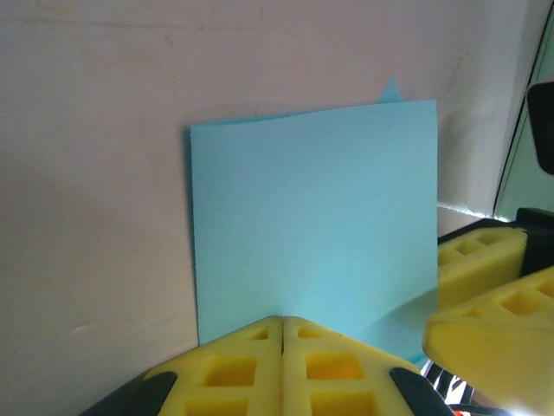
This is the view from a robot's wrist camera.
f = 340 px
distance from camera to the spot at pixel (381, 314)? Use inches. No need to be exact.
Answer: 5 in
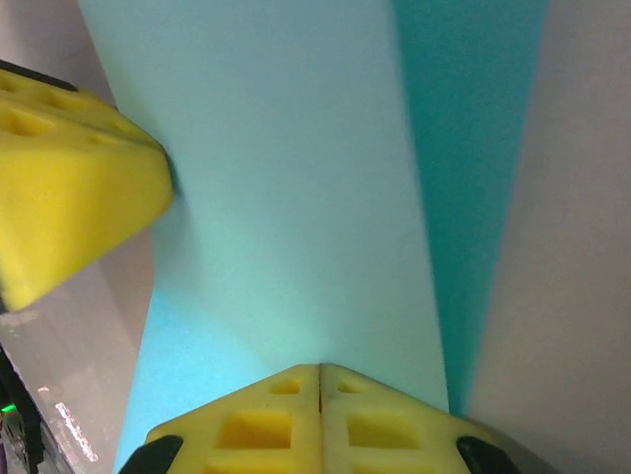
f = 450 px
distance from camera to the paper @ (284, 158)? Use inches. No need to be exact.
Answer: 4 in
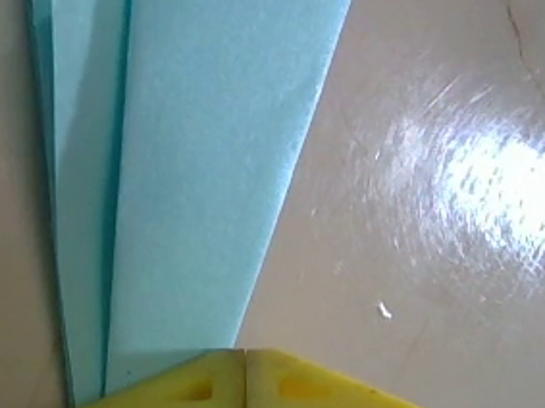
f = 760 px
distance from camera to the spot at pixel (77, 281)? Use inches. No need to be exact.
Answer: 3 in
